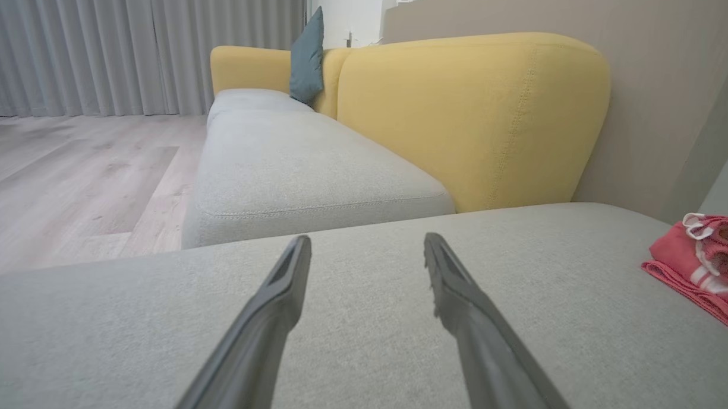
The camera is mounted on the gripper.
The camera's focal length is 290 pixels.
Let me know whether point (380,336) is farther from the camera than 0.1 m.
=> yes
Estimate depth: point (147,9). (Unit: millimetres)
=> around 2705 mm
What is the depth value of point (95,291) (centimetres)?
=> around 25.0 cm
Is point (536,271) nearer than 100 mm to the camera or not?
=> no
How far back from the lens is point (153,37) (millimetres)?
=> around 2803 mm
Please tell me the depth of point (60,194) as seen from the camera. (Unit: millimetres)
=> around 1218 mm
